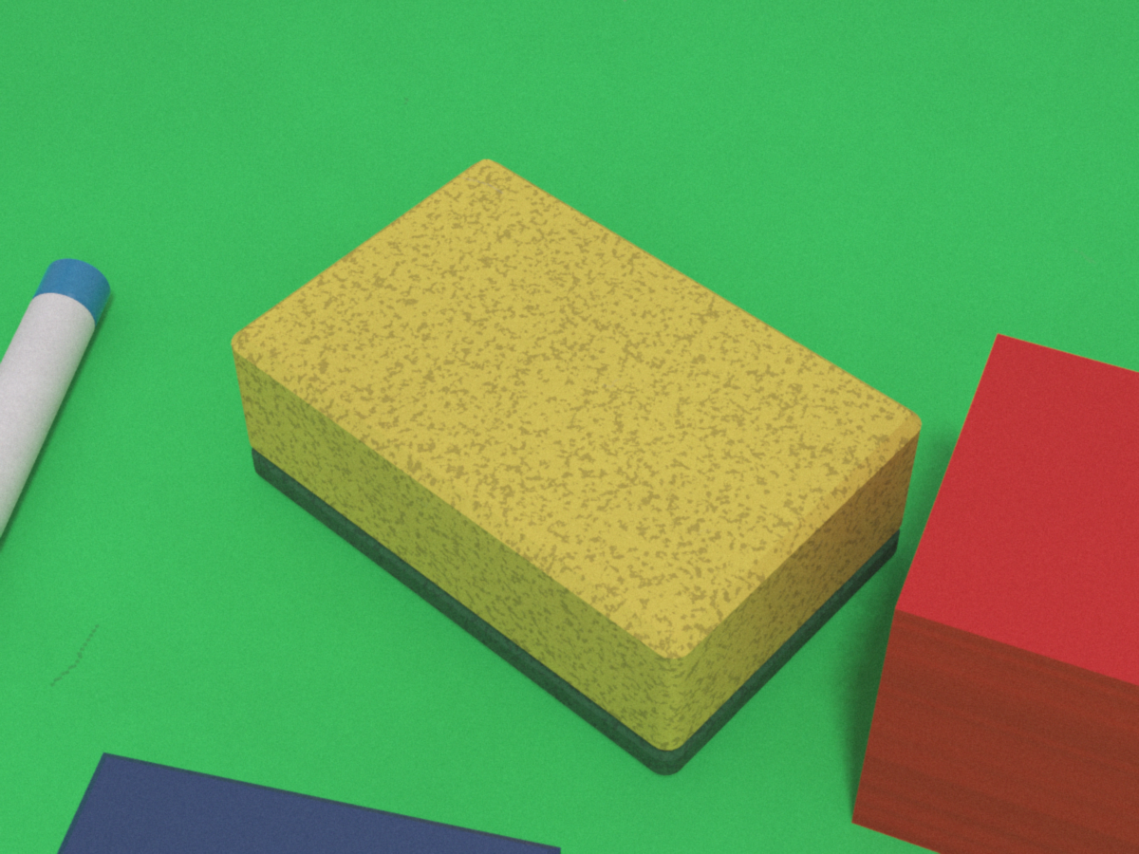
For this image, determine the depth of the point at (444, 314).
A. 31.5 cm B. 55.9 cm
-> A. 31.5 cm
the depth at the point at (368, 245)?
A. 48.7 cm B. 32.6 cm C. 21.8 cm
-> B. 32.6 cm
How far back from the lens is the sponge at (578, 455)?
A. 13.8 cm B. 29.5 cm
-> B. 29.5 cm
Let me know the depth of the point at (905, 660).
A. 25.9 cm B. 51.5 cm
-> A. 25.9 cm
